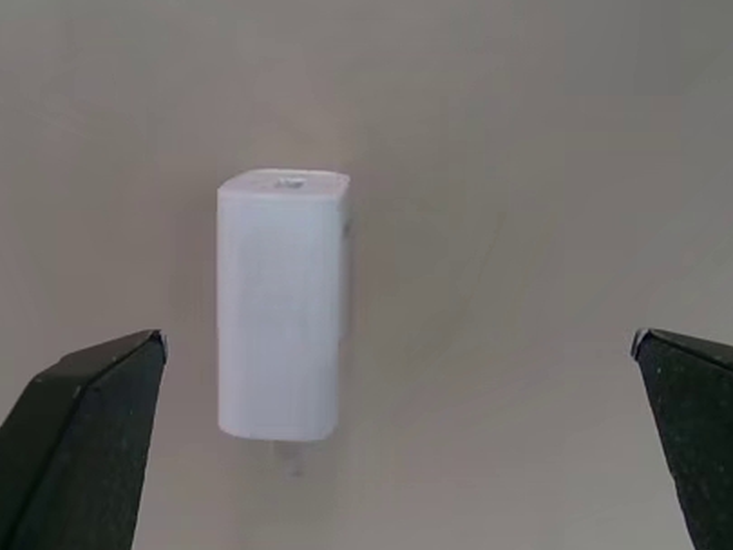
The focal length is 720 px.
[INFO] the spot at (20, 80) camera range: 15.3 centimeters
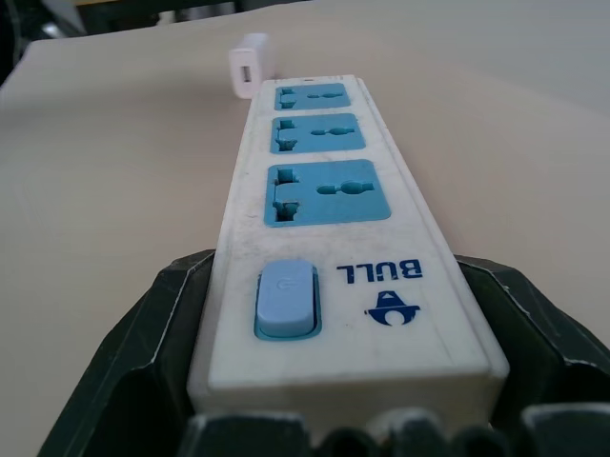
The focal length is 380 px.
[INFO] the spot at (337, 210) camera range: 9.6 centimeters
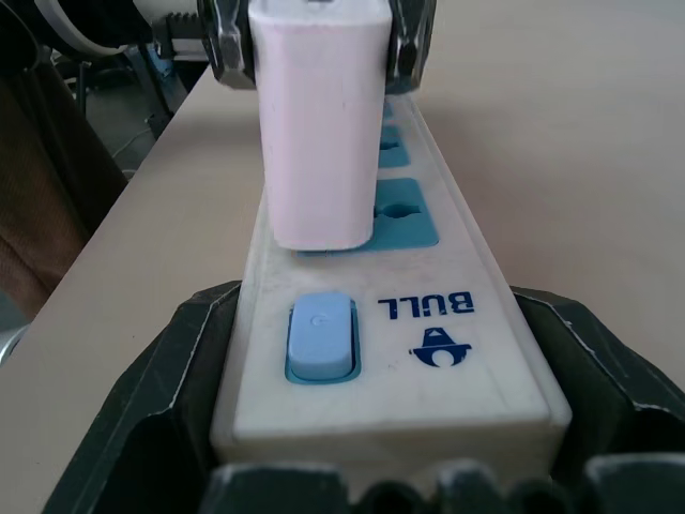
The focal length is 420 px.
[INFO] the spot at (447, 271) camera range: 8.4 centimeters
